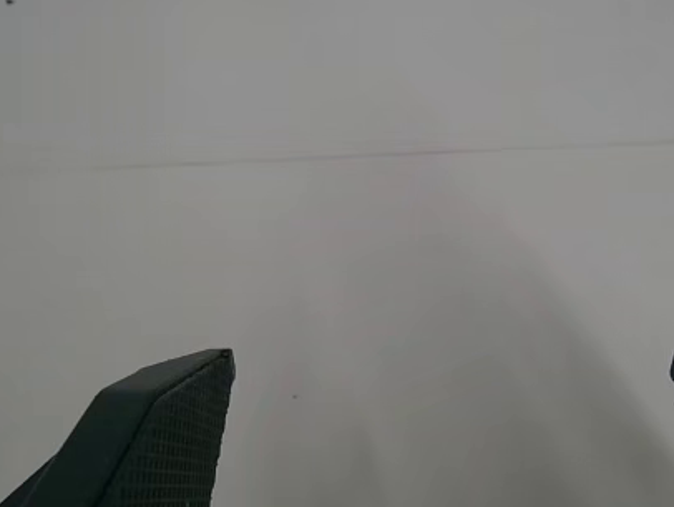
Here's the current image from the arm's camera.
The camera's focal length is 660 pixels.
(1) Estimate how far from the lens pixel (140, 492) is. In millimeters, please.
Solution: 68
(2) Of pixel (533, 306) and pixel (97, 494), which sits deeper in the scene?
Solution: pixel (533, 306)
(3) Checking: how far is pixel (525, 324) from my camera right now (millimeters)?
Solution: 192
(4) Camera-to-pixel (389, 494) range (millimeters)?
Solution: 156
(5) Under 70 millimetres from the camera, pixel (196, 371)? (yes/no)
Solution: No.
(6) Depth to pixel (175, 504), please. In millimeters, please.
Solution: 77
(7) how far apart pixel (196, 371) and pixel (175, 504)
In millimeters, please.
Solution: 19
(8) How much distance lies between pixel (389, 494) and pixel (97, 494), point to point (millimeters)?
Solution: 108
